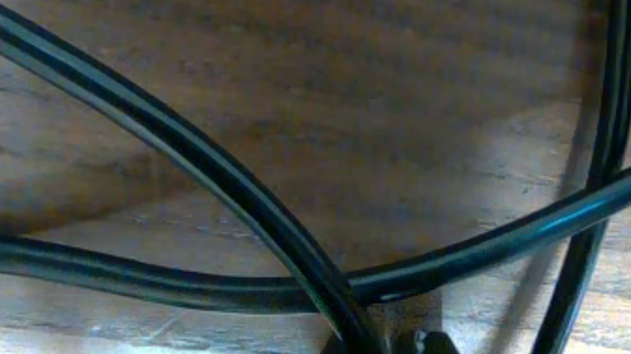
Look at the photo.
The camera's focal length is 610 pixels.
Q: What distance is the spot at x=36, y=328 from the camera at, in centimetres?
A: Close to 9.2 cm.
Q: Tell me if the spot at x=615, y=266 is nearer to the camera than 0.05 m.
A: no
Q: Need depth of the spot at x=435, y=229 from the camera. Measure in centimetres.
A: 9.1 cm from the camera.
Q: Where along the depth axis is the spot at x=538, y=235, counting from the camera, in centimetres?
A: Approximately 8.8 cm.
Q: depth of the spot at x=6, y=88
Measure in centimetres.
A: The spot at x=6, y=88 sits about 7.8 cm away.
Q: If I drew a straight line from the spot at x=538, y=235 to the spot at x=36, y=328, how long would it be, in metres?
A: 0.074 m or so.
